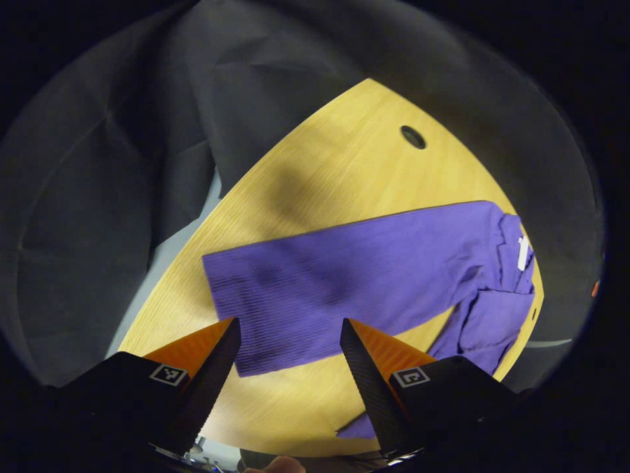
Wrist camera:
Locate a pale wooden worktop with one point.
(x=329, y=177)

Measure the straight-line distance from the spot at (x=459, y=253) to the spot at (x=325, y=177).
23.3 centimeters

